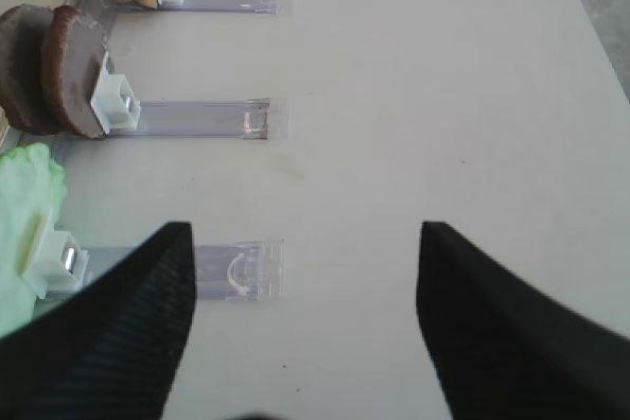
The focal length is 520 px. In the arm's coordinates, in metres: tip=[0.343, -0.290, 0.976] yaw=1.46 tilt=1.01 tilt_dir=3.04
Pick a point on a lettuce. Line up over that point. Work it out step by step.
Lettuce: pixel (13, 234)
Spot straight below the gripper: (308, 413)
Error right in the picture ≈ -0.156 m
Error up in the picture ≈ 0.075 m
Picture right, in the arm's axes = (cos(yaw), sin(yaw)) = (cos(1.46), sin(1.46)) = (0.111, 0.994)
Picture up, in the arm's axes = (-sin(yaw), cos(yaw)) = (-0.994, 0.111)
Move = error right × picture right + error up × picture up = -0.156 × (0.111, 0.994) + 0.075 × (-0.994, 0.111) = (-0.092, -0.147) m
New position = tip + move = (0.343, -0.290) + (-0.092, -0.147) = (0.251, -0.437) m
Length of the move = √((-0.092)² + (-0.147)²) = 0.173 m
Lined up before moving (within 0.02 m)? 0.173 ≥ 0.02, so no
